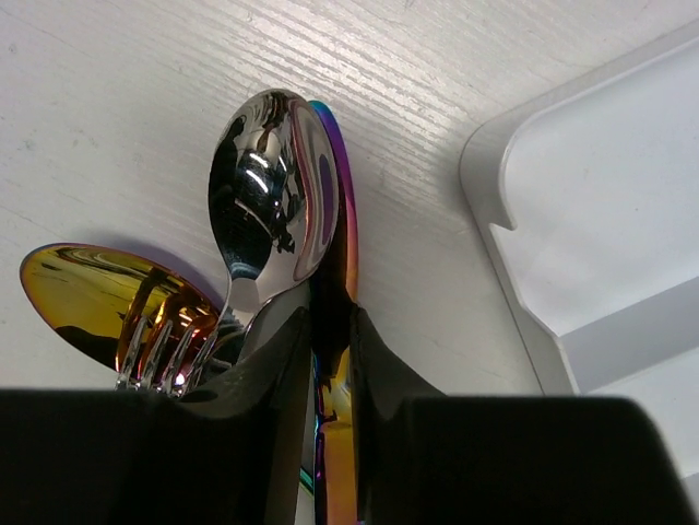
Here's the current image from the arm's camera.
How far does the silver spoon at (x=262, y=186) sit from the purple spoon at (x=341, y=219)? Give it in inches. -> About 1.1 in.
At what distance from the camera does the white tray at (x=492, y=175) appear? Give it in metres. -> About 0.108 m.
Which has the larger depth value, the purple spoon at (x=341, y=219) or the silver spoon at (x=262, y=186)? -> The purple spoon.
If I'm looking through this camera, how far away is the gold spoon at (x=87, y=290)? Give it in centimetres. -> About 12.1 cm.
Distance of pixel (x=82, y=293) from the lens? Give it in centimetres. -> About 12.1 cm.
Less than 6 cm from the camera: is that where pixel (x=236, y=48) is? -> No.
